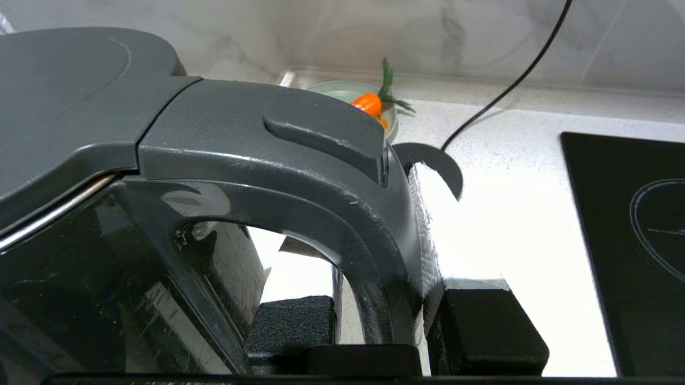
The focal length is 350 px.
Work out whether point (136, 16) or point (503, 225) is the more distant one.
point (503, 225)
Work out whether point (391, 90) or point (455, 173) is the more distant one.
point (391, 90)
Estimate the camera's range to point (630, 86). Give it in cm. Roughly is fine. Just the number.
55
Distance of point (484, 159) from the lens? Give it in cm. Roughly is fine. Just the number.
54
